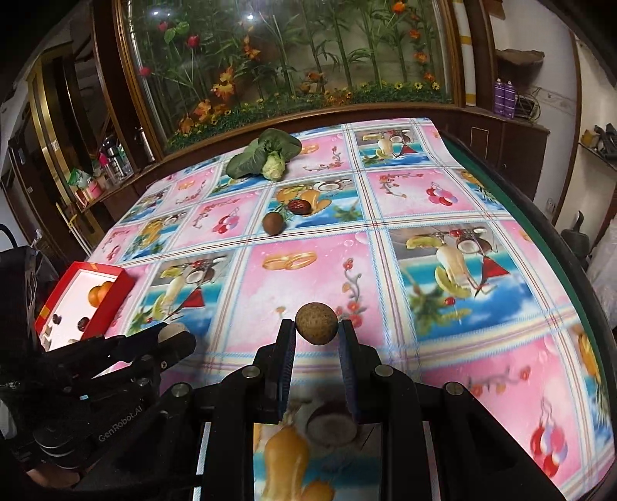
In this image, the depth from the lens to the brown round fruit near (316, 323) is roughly 12 centimetres.
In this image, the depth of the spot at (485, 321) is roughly 14 centimetres.
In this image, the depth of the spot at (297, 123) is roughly 105 centimetres.
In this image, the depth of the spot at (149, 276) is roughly 27 centimetres.
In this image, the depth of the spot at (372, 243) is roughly 23 centimetres.
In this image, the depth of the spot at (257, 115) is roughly 108 centimetres.
